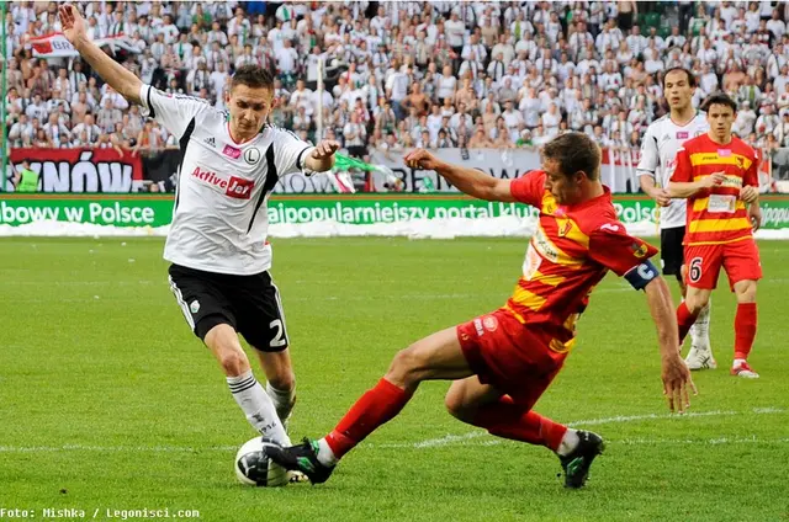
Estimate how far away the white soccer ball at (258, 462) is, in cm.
1378.1
